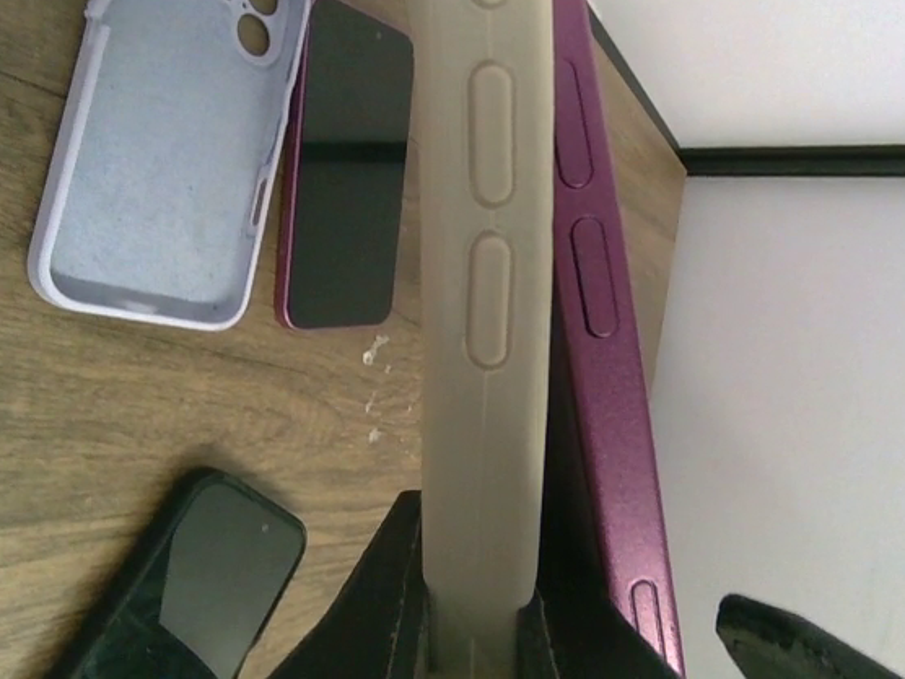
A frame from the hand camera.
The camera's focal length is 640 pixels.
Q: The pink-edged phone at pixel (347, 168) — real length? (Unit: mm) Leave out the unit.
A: 145
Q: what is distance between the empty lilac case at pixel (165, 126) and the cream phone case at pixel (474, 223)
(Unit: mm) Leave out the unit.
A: 207
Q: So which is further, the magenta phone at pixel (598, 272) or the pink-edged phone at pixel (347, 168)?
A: pink-edged phone
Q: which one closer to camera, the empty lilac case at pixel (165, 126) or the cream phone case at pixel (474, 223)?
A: cream phone case
